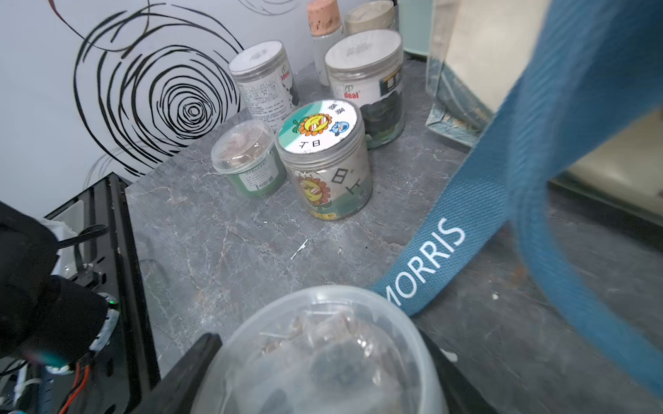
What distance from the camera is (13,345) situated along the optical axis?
0.604 ft

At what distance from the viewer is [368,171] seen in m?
0.269

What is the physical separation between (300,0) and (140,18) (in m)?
0.307

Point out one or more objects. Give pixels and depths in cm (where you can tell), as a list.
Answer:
- tabletop (230, 255): 28.0 cm
- clear-lidded seed jar (321, 362)

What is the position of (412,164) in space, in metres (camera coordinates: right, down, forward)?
(0.090, -0.045, 0.300)

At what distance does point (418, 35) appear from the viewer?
384 millimetres

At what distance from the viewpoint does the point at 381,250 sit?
24.5cm

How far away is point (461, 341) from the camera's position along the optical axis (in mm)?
191

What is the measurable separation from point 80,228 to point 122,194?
74 millimetres

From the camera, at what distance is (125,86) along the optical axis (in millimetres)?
408

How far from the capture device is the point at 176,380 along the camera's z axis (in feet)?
0.209

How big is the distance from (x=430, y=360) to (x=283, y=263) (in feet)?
0.655

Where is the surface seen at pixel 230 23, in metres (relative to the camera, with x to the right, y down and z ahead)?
(-0.193, -0.326, 0.466)

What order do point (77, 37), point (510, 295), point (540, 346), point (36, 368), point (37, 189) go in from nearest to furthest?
point (540, 346)
point (510, 295)
point (36, 368)
point (77, 37)
point (37, 189)

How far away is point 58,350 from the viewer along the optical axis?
0.209 metres

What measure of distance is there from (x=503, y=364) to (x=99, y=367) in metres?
0.328

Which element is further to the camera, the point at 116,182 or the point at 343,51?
the point at 116,182

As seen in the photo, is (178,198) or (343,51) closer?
(343,51)
